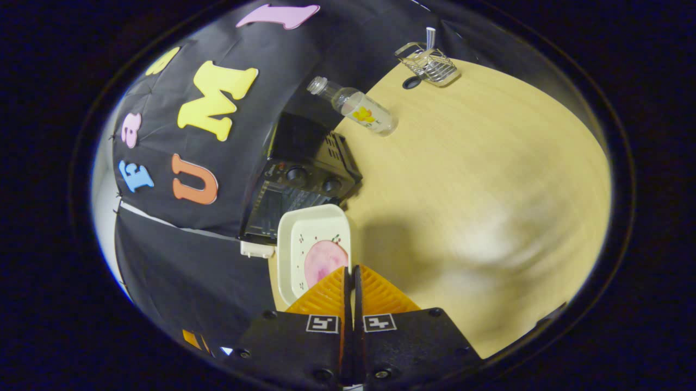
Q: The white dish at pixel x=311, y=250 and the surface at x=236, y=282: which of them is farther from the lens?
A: the surface at x=236, y=282
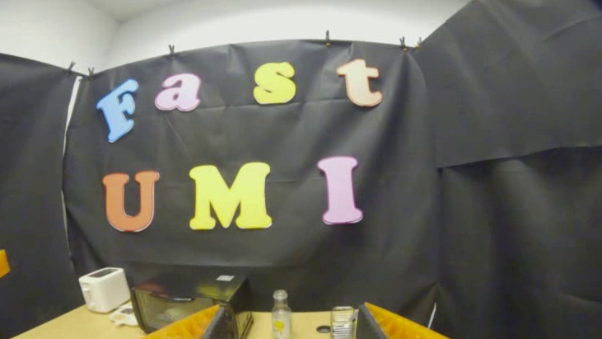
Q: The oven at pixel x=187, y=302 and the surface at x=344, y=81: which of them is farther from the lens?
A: the surface at x=344, y=81
